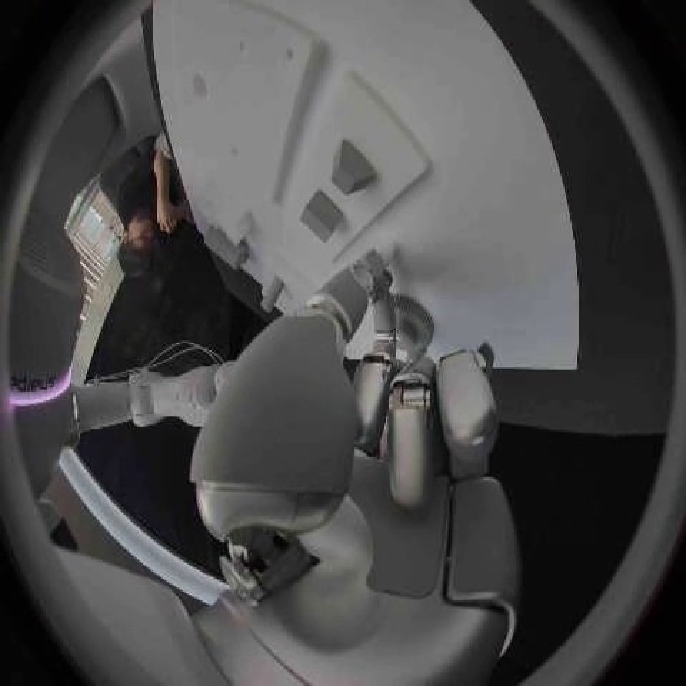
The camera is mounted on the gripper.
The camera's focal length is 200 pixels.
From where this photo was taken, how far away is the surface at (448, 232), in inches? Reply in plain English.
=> The depth of the surface at (448, 232) is 3.9 in.
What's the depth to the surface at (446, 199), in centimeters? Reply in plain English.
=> From the lens, the surface at (446, 199) is about 8.5 cm away.
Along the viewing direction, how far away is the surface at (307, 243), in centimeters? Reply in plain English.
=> The camera sees the surface at (307, 243) at a depth of 16.9 cm.
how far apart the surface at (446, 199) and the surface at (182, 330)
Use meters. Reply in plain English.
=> As the crow flies, the surface at (446, 199) to the surface at (182, 330) is 1.751 m.
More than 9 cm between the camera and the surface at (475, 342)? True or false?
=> true
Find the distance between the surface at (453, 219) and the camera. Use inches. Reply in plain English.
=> The depth of the surface at (453, 219) is 3.6 in.
